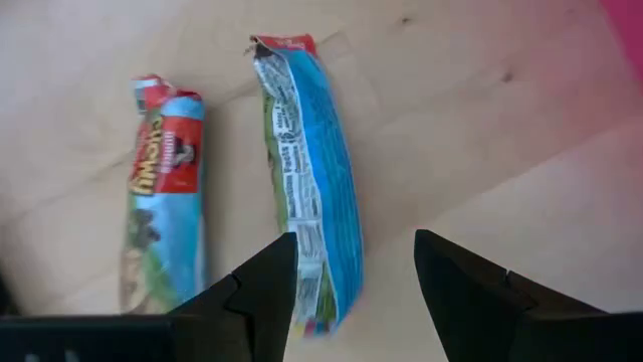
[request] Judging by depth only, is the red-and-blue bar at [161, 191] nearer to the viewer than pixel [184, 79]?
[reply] Yes
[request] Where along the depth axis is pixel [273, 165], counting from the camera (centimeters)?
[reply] 12.9
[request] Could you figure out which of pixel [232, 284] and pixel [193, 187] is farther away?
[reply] pixel [193, 187]
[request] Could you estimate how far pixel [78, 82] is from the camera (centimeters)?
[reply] 14.9
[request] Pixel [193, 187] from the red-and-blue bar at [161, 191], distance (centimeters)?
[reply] 1.2
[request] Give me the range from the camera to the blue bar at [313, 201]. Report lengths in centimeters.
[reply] 12.1
